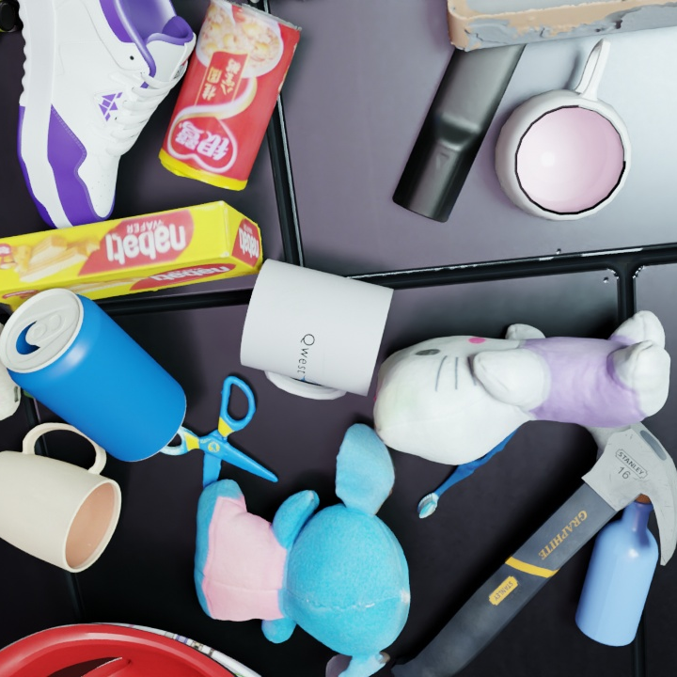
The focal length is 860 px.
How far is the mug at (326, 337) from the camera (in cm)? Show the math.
Edges: (244, 321), (379, 353)
True size ≈ 10.7 cm
Size in the image = √((379 − 244)² + (353 − 321)²) = 139 px
Depth = focal length × true size ÷ size in the image = 860 × 10.7 ÷ 139 = 66.2 cm
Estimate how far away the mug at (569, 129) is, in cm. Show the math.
Edges: (599, 39), (598, 210)
True size ≈ 11.6 cm
Size in the image = √((599 − 598)² + (210 − 39)²) = 171 px
Depth = focal length × true size ÷ size in the image = 860 × 11.6 ÷ 171 = 58.3 cm
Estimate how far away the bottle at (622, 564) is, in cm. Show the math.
Edges: (640, 502), (601, 643)
True size ≈ 11.7 cm
Size in the image = √((640 − 601)² + (643 − 502)²) = 146 px
Depth = focal length × true size ÷ size in the image = 860 × 11.7 ÷ 146 = 68.9 cm
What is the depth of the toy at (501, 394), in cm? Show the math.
Edges: (373, 415), (670, 364)
True size ≈ 21.4 cm
Size in the image = √((670 − 373)² + (415 − 364)²) = 301 px
Depth = focal length × true size ÷ size in the image = 860 × 21.4 ÷ 301 = 61.1 cm
